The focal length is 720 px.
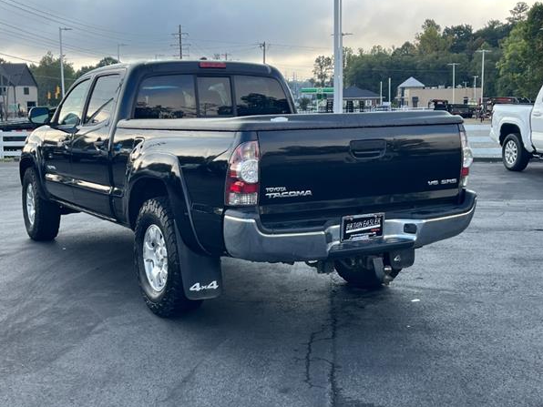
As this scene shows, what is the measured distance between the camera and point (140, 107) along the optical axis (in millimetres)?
6680

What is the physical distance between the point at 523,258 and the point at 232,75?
11.8 feet

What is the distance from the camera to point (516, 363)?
183 inches

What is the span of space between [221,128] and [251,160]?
370 millimetres

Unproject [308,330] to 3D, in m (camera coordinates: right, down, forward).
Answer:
(0.28, 0.95, 5.41)

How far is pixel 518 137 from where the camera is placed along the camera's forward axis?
1663 cm

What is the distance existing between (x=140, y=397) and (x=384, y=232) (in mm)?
2008

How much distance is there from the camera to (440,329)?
5.38 meters

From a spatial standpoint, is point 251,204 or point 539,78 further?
point 539,78

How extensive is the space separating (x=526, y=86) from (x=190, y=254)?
7933cm

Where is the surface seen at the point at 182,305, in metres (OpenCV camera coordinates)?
(-0.68, 0.79, 5.58)

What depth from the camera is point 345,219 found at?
16.1 ft

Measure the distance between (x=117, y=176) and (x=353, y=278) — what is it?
2.31m

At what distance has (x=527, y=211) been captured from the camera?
1091 centimetres

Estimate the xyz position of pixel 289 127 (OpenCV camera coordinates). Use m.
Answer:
(0.11, -0.49, 4.67)

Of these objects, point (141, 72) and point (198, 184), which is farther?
point (141, 72)

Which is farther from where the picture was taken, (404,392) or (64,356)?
(64,356)

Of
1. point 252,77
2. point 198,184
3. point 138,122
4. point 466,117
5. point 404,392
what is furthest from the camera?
point 466,117

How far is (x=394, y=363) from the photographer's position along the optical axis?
15.4ft

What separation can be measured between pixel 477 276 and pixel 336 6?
2458cm

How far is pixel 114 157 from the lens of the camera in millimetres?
6451

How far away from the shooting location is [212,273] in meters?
5.33

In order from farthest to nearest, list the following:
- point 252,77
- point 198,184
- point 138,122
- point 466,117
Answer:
point 466,117
point 252,77
point 138,122
point 198,184
